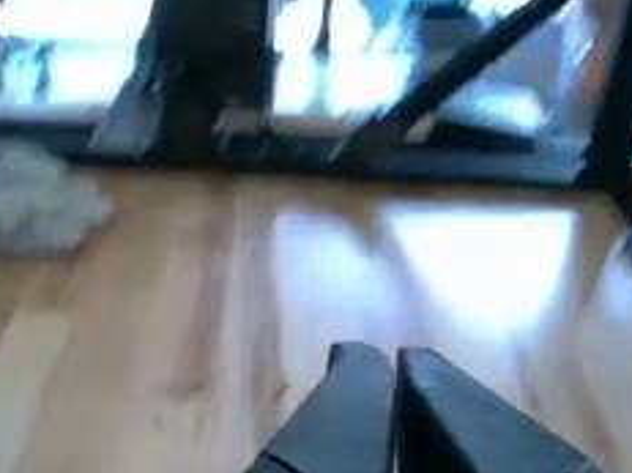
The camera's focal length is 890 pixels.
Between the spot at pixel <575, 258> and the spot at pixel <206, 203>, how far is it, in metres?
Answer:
approximately 0.294 metres
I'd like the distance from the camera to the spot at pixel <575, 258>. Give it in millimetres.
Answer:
approximately 686 millimetres
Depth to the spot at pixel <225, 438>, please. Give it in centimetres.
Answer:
approximately 46.9 centimetres
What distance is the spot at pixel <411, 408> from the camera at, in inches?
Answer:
approximately 3.5 inches
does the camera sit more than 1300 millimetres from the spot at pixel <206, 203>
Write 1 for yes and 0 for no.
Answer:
0
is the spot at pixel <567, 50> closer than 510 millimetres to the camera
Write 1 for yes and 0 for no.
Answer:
0
